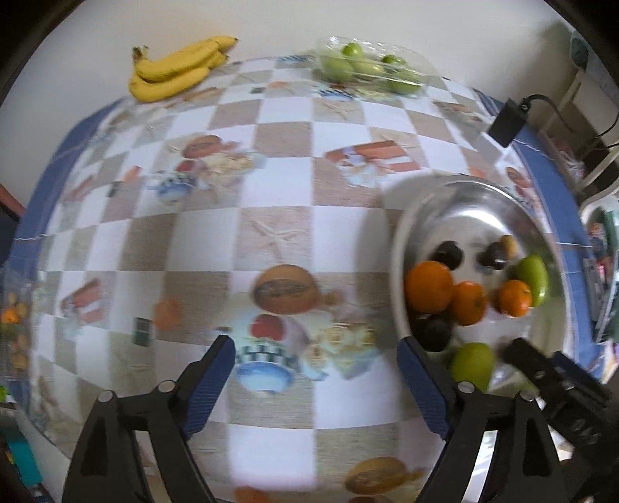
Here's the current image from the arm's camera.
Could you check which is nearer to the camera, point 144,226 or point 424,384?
Point 424,384.
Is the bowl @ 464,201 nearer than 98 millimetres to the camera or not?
Nope.
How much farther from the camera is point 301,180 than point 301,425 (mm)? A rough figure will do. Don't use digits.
Sixty-four millimetres.
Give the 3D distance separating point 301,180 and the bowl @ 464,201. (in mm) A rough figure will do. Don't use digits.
One hundred sixty-four millimetres.
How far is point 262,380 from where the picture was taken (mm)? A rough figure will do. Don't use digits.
One hundred fifty-eight millimetres.
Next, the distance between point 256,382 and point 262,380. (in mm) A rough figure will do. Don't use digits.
Five millimetres.
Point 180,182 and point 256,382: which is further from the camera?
Point 180,182.
